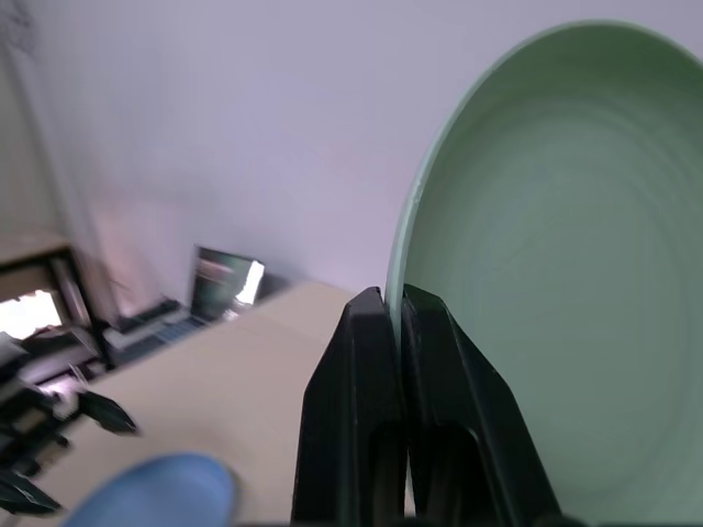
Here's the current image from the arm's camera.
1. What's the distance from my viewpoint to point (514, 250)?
13.0 cm
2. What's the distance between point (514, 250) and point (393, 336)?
7.2 cm
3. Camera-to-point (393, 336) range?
7.4 cm
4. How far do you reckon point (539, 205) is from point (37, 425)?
38.6 cm
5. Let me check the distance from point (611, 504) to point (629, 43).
14.1 cm
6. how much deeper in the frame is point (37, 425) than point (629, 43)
20.7 cm
